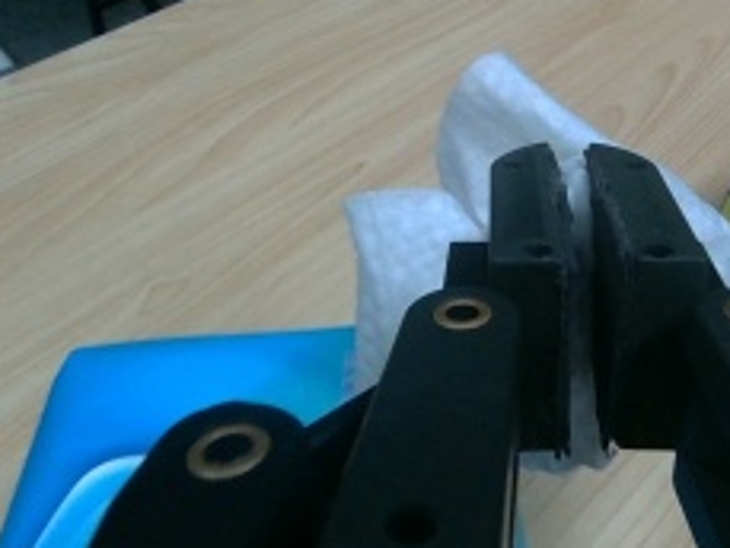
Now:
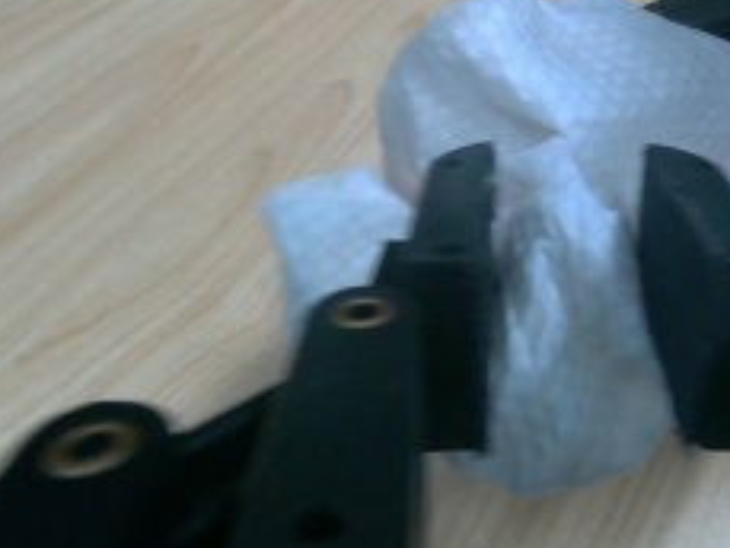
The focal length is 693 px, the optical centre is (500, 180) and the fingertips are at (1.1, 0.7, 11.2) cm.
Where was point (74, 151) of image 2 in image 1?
[425, 131]
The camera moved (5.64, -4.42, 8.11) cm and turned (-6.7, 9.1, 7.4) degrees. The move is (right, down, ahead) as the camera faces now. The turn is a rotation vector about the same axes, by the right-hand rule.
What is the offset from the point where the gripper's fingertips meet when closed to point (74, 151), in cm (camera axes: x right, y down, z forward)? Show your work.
Match in image 1: (425, 131)
Lens distortion: small
With the camera's turn undone = (425, 131) rotated by (6.7, -9.1, -7.4) degrees = (297, 64)
Parallax in x = 297 − 74 = 223 px
Pixels from centre = 297 − 500 = -203 px
Depth = (focal length × move right − pixels from centre × move ahead) / parallax = (693 × 5.64 − (-203) × 8.11) / 223 = (3908.52 − (-1646.33)) / 223 = 5554.85 / 223 = 24.9 cm
Right of the camera ≈ -15.5 cm
Down from the camera ≈ -1.1 cm
Offset = (right, down, depth) − fingertips = (-15.5, -1.1, 24.9) − (1.1, 0.7, 11.2) = (-16.6, -1.8, 13.7) cm
Is that point where the fingertips would close? no
